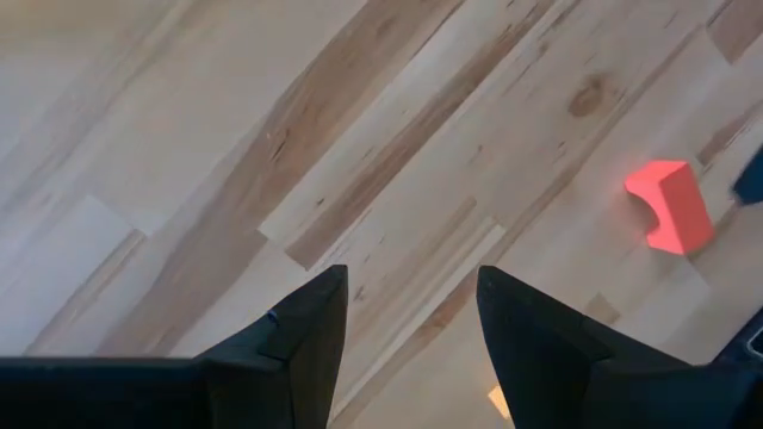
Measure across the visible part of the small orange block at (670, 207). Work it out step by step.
Physical span: about 6.8 cm
Opposite edges: (652, 162), (688, 252)
Span in the image = sqrt((688 - 652)^2 + (252 - 162)^2) = 97 px
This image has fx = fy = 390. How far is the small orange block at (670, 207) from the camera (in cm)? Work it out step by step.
Distance = focal length * physical span / span in the image = 390 * 6.8 / 97 = 27.3 cm
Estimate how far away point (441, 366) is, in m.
0.28
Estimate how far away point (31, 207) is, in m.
0.22
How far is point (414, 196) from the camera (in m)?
0.26
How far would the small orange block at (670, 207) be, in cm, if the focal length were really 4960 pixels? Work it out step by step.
Distance = focal length * physical span / span in the image = 4960 * 6.8 / 97 = 347.7 cm
